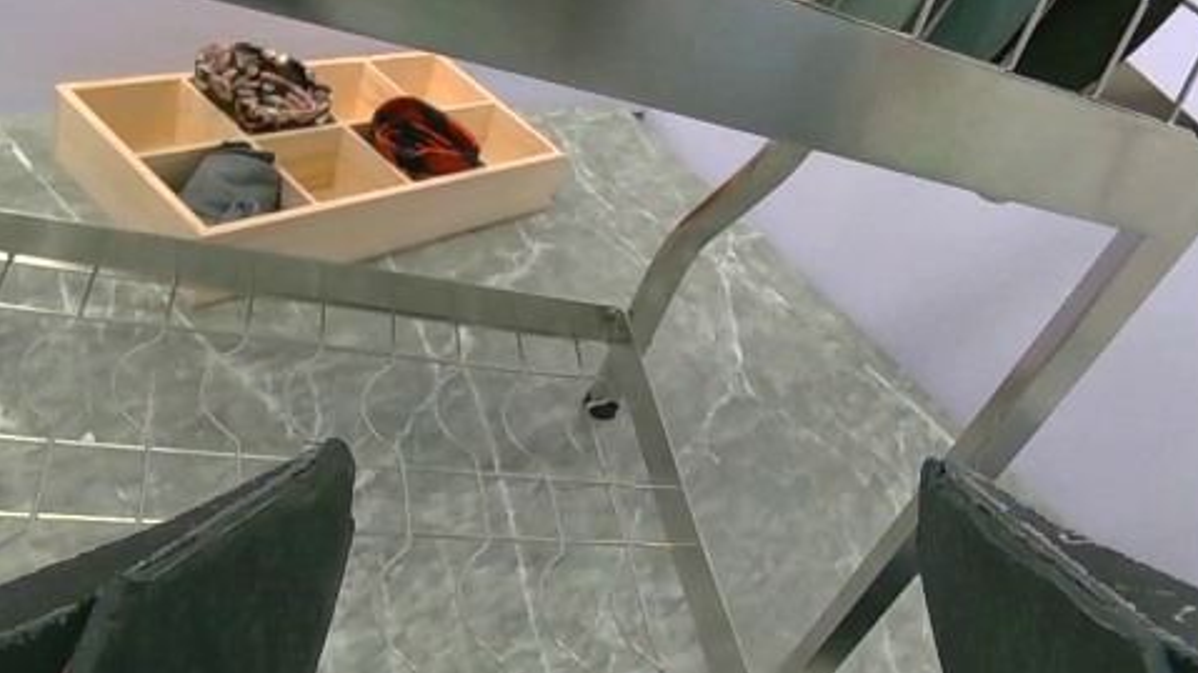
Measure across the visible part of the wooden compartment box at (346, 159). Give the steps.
True size: about 32.9 cm
Edge pixels: (79, 184), (545, 141)
Size in the image = sqrt((545 - 79)^2 + (184 - 141)^2) = 468 px
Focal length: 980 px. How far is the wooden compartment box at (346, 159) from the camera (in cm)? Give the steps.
Distance from the camera = focal length * true size / size in the image = 980 * 32.9 / 468 = 68.9 cm
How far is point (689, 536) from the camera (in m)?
0.518
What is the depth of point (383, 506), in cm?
52.6
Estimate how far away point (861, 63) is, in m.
0.212
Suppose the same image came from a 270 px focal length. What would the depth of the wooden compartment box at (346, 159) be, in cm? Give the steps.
Distance from the camera = focal length * true size / size in the image = 270 * 32.9 / 468 = 19.0 cm
